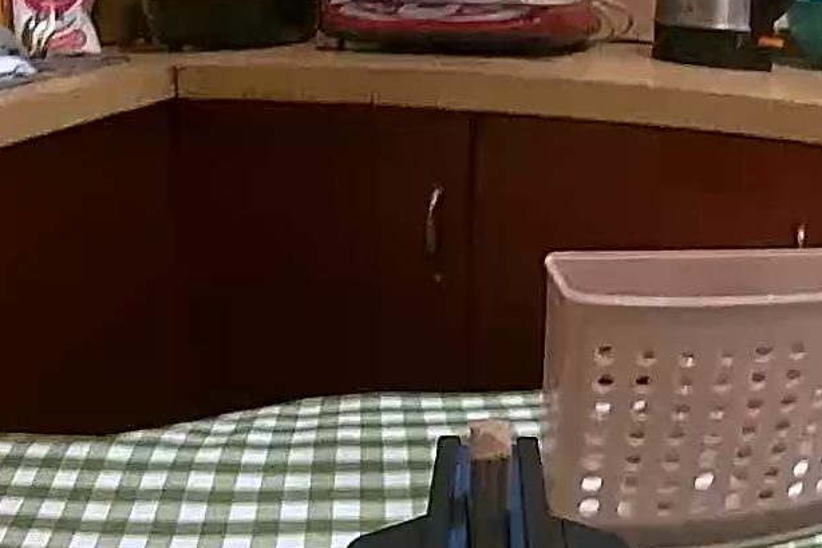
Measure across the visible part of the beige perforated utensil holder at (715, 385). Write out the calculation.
Real size: about 15.3 cm
Opposite edges: (719, 251), (723, 545)
Size in the image = sqrt((723 - 719)^2 + (545 - 251)^2) = 294 px
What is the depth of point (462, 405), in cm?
56.4
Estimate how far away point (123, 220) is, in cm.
82.2
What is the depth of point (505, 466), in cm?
11.5
